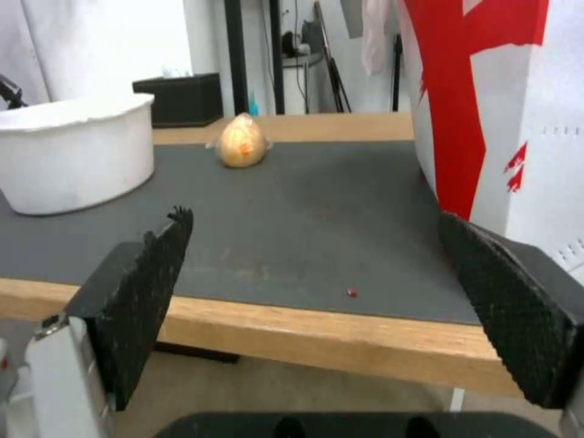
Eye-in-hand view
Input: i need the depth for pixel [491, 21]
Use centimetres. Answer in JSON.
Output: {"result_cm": 18.5}
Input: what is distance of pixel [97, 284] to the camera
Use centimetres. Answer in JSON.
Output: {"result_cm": 8.0}
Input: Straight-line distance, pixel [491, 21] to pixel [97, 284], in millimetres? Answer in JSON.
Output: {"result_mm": 232}
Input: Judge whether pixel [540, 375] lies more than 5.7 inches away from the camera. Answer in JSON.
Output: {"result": false}
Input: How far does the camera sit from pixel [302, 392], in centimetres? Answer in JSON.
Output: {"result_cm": 112.9}
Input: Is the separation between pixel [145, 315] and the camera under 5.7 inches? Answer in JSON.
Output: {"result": true}
